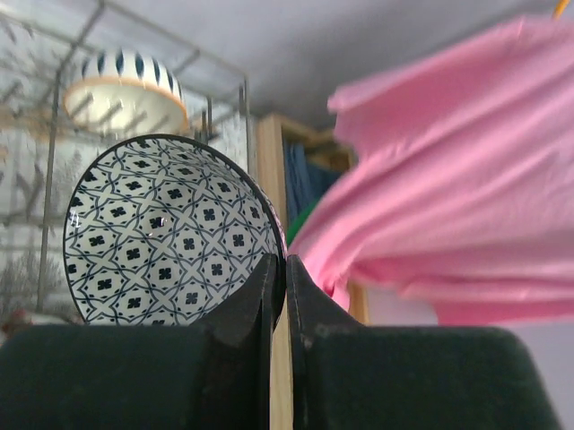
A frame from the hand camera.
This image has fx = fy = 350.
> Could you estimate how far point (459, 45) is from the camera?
31.4 centimetres
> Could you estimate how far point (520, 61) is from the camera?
31.4 centimetres
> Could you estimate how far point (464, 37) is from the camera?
48.4 centimetres
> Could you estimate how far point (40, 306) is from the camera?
33.9 centimetres
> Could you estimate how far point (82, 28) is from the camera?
42.3 centimetres
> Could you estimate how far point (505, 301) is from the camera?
50.1 centimetres
